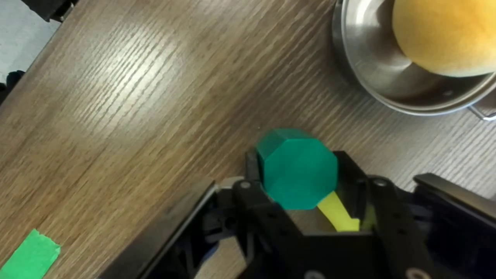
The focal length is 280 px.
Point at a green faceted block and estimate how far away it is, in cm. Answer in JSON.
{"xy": [298, 163], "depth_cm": 14.8}
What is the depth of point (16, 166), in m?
0.182
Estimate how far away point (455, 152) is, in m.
0.201
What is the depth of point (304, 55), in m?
0.181
